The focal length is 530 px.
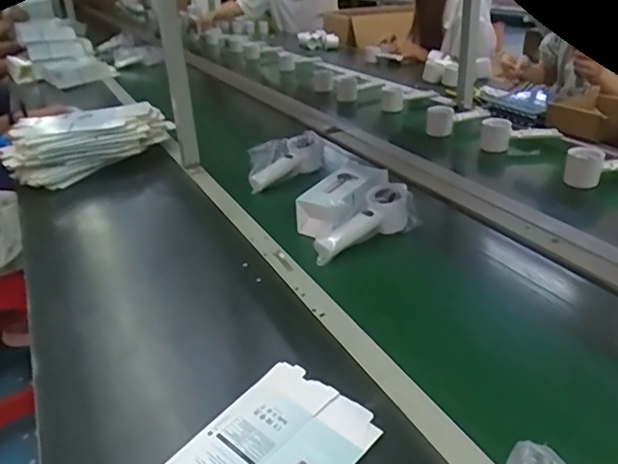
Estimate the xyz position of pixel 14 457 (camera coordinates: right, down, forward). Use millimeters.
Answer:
(-701, 538, 1253)

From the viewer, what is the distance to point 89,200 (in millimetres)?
926

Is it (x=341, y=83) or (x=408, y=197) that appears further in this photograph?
(x=341, y=83)

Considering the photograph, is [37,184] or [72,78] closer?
[37,184]

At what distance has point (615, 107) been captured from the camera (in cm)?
98.8

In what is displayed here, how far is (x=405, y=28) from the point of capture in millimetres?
1905

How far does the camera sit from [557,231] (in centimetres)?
73.4

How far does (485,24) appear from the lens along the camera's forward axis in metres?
1.599

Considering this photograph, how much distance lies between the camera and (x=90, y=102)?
4.904 ft

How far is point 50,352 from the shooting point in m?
0.585

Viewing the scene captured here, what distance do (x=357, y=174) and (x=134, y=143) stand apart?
0.464 metres

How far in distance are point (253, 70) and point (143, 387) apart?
1617 millimetres

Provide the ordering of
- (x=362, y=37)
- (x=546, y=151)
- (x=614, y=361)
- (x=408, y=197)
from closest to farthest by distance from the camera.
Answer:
1. (x=614, y=361)
2. (x=408, y=197)
3. (x=546, y=151)
4. (x=362, y=37)

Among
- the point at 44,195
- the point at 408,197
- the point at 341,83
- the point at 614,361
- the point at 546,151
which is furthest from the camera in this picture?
the point at 341,83

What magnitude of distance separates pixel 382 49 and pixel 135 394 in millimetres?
1582

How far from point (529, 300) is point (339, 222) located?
0.265 m

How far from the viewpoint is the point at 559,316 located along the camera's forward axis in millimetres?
637

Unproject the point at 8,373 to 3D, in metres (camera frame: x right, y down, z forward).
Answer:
(-0.811, 0.383, 1.423)

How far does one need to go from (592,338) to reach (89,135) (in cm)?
89.9

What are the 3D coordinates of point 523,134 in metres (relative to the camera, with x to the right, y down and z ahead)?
(0.417, -0.190, 1.023)

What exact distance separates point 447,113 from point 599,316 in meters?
0.592

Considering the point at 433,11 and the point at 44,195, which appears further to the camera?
the point at 433,11

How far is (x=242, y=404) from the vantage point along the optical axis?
0.500 m
